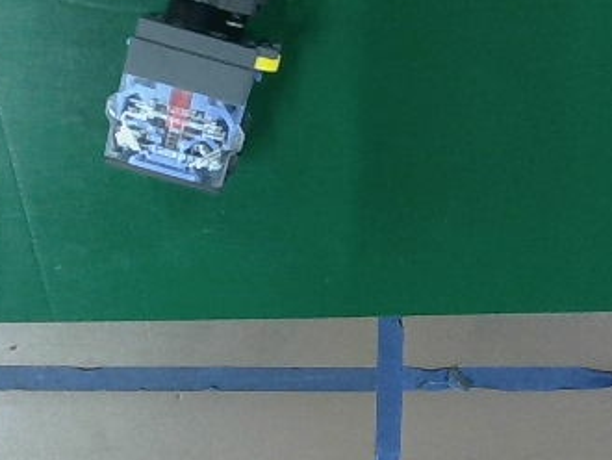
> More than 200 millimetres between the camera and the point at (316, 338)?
yes
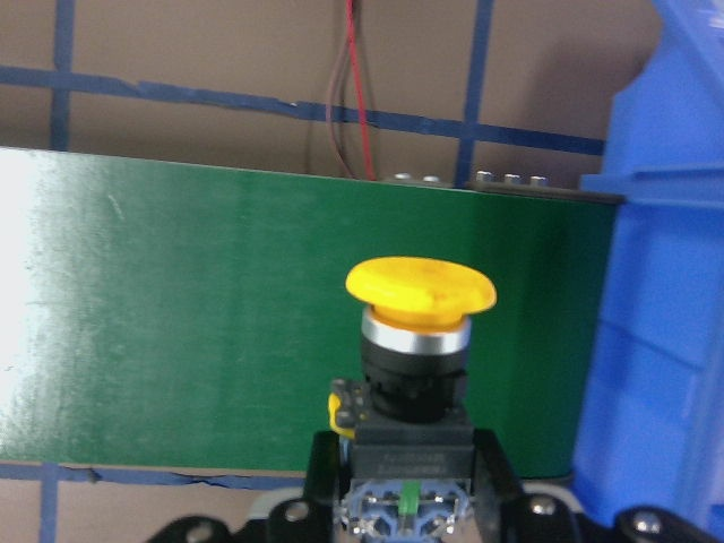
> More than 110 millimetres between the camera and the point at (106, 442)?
yes
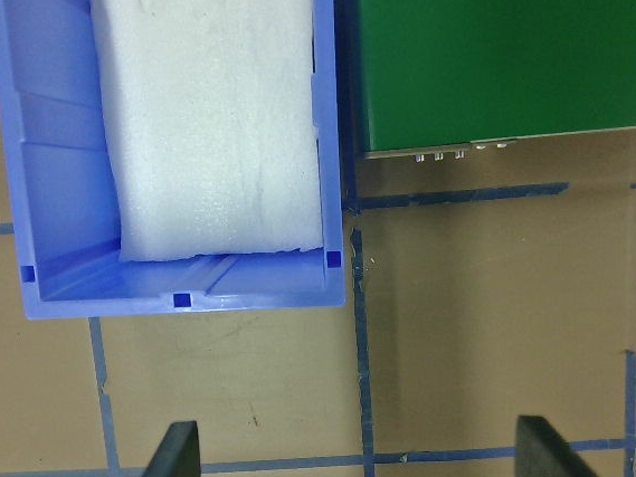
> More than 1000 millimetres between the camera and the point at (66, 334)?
no
